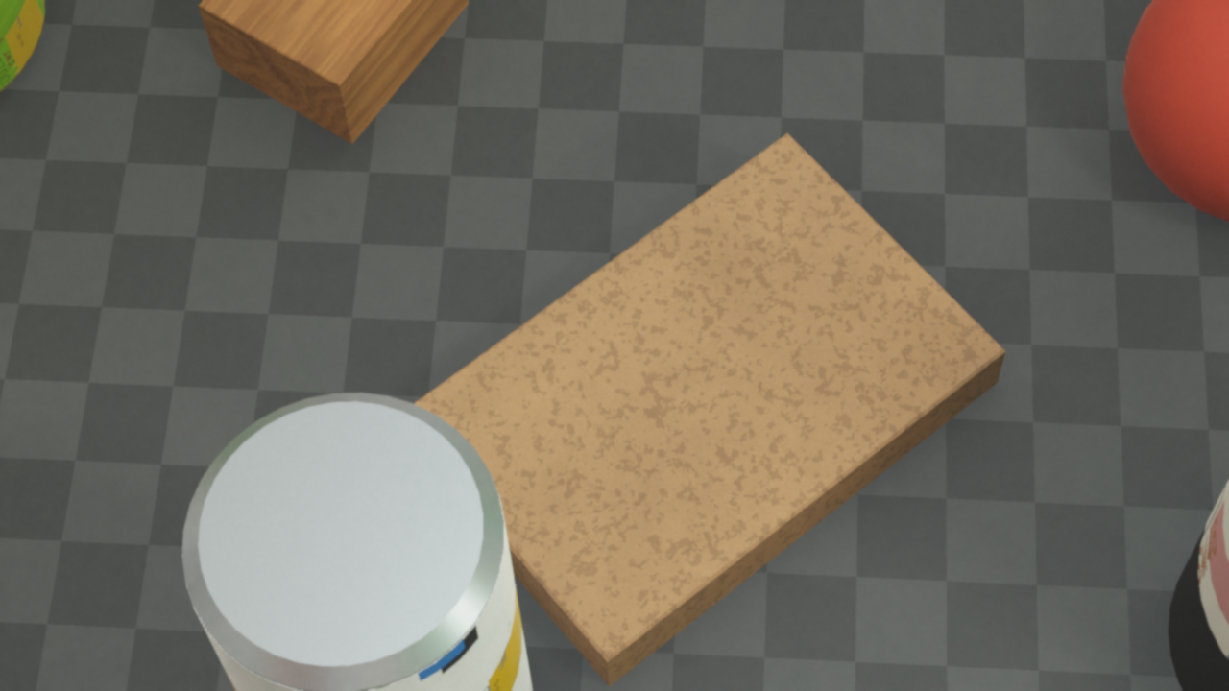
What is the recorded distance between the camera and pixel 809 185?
2.113ft

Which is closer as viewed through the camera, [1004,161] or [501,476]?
[501,476]

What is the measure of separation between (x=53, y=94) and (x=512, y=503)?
0.628 ft

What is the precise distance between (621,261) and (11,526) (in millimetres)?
172

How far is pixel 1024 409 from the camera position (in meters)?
0.635

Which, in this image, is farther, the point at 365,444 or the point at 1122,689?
the point at 1122,689

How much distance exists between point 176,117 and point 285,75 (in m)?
0.038

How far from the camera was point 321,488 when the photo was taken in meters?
0.497

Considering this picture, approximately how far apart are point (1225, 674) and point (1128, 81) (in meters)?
0.162

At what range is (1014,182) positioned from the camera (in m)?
0.666

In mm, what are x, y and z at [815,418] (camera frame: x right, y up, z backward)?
(51, -19, -613)

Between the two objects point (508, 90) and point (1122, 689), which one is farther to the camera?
point (508, 90)

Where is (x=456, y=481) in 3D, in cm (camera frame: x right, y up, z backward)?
(-3.2, -2.8, -49.7)

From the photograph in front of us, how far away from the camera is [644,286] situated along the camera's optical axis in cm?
63.2

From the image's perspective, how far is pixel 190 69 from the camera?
2.261ft

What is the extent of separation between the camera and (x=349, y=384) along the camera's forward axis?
0.643 metres

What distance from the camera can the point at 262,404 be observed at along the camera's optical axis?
2.103ft
